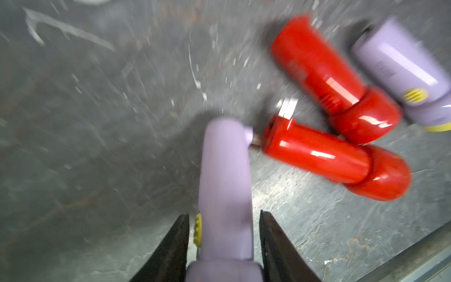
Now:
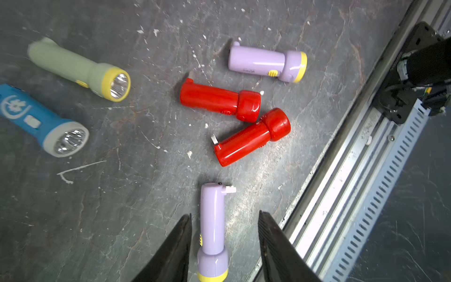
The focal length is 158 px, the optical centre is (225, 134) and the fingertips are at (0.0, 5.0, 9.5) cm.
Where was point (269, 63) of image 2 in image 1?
[423, 77]
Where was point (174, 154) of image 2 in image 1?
[213, 111]
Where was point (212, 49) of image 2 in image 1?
[342, 12]
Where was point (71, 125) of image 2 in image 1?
out of view
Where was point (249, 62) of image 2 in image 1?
[397, 57]
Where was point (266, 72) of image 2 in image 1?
[408, 88]
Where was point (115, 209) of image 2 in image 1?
[76, 127]
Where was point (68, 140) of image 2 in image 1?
out of view
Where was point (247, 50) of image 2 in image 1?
[407, 39]
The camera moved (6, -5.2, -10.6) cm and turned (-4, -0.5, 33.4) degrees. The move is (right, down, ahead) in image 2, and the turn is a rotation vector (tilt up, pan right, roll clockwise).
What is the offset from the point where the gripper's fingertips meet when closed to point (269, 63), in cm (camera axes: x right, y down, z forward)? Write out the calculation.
Match in image 1: (423, 77)
Lens distortion: small
Without the rotation = (423, 77) rotated by (4, 0.5, -33.4) degrees = (366, -44)
Parallax in y = -44 − 63 = -107 px
Pixels from centre = -44 − 134 = -178 px
Depth = (focal length × move down − pixels from centre × move ahead) ÷ parallax = (158 × (-5.2) − (-178) × (-10.6)) ÷ (-107) = (-821.6 − 1886.8) ÷ (-107) = -2708.4 ÷ (-107) = 25.3 cm
Right of the camera ≈ 7.1 cm
Down from the camera ≈ -10.7 cm
From the fingertips = (right, down, depth) − fingertips = (7.1, -10.7, 25.3) − (0.0, 5.0, 9.5) = (7.1, -15.7, 15.8) cm
Is that point where the fingertips would close? no
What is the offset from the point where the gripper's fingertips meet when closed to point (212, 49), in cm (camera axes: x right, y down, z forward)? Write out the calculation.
Match in image 1: (342, 12)
Lens distortion: small
Without the rotation = (342, 12) rotated by (4, 0.5, -33.4) degrees = (256, -56)
Parallax in y = -56 − 49 = -105 px
Pixels from centre = -56 − 134 = -190 px
Depth = (focal length × move down − pixels from centre × move ahead) ÷ parallax = (158 × (-5.2) − (-190) × (-10.6)) ÷ (-105) = (-821.6 − 2014) ÷ (-105) = -2835.6 ÷ (-105) = 27.0 cm
Right of the camera ≈ -2.2 cm
Down from the camera ≈ -13.7 cm
From the fingertips = (right, down, depth) − fingertips = (-2.2, -13.7, 27.0) − (0.0, 5.0, 9.5) = (-2.2, -18.7, 17.5) cm
Is that point where the fingertips would close? no
